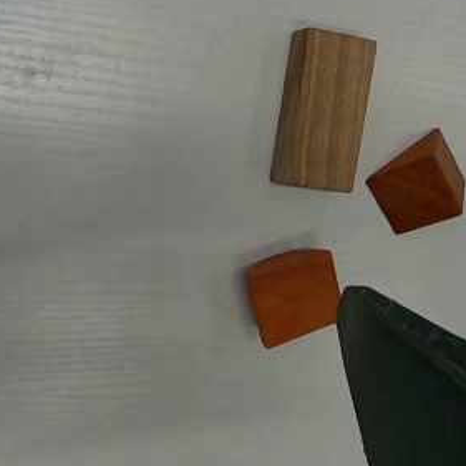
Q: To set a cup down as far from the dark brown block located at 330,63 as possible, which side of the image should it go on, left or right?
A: left
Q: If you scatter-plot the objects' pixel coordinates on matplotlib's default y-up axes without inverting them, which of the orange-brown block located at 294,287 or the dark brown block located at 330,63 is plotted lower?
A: the dark brown block
